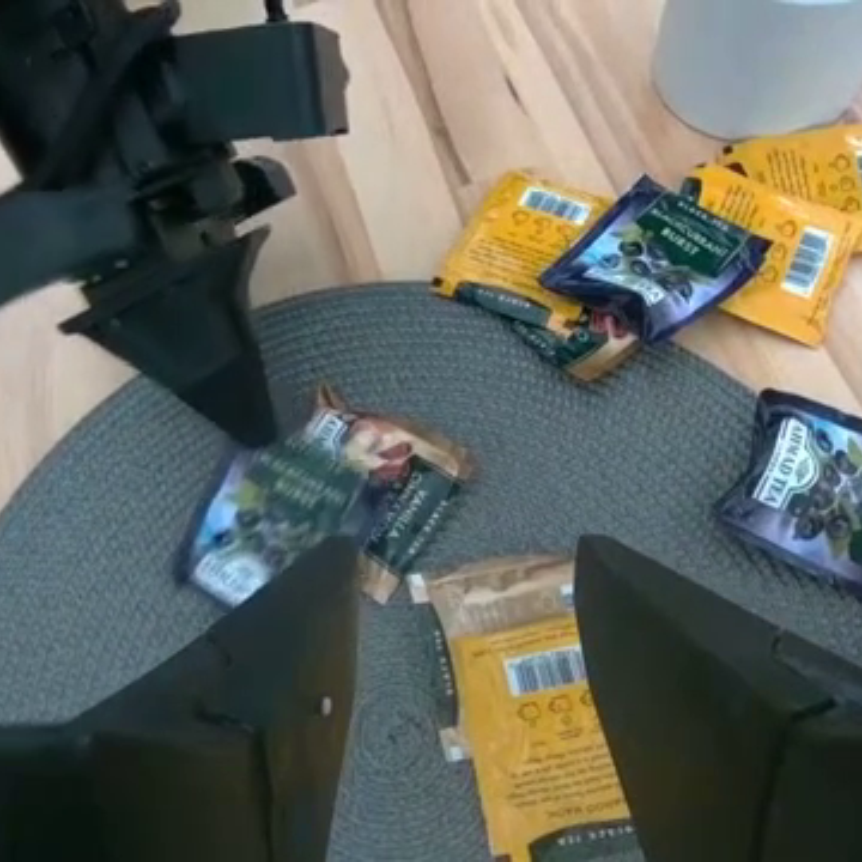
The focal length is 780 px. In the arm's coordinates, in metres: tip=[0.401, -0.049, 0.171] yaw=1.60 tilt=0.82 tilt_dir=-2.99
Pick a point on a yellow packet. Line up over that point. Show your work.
Yellow packet: at (523, 695)
Where the gripper would land: (500, 709)
Error right in the picture ≈ 0.008 m
Error up in the picture ≈ 0.004 m
Picture right, in the arm's axes = (cos(yaw), sin(yaw)) = (cos(1.60), sin(1.60)) = (-0.029, 1.000)
Picture up, in the arm's axes = (-sin(yaw), cos(yaw)) = (-1.000, -0.029)
Move = error right * picture right + error up * picture up = 0.008 * (-0.029, 1.000) + 0.004 * (-1.000, -0.029) = (-0.004, 0.008) m
Goal = tip + move = (0.401, -0.049) + (-0.004, 0.008) = (0.397, -0.041) m
Length of the move = sqrt((-0.004)^2 + 0.008^2) = 0.009 m
Lined up before the move (within 0.02 m)? 0.009 < 0.02, so yes
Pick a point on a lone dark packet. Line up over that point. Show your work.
Lone dark packet: at (827, 489)
Where the gripper would land: (500, 709)
Error right in the picture ≈ 0.117 m
Error up in the picture ≈ 0.070 m
Picture right, in the arm's axes = (cos(yaw), sin(yaw)) = (cos(1.60), sin(1.60)) = (-0.029, 1.000)
Picture up, in the arm's axes = (-sin(yaw), cos(yaw)) = (-1.000, -0.029)
Move = error right * picture right + error up * picture up = 0.117 * (-0.029, 1.000) + 0.070 * (-1.000, -0.029) = (-0.073, 0.115) m
Goal = tip + move = (0.401, -0.049) + (-0.073, 0.115) = (0.328, 0.066) m
Length of the move = sqrt((-0.073)^2 + 0.115^2) = 0.136 m
Lined up before the move (within 0.02 m)? 0.136 >= 0.02, so no
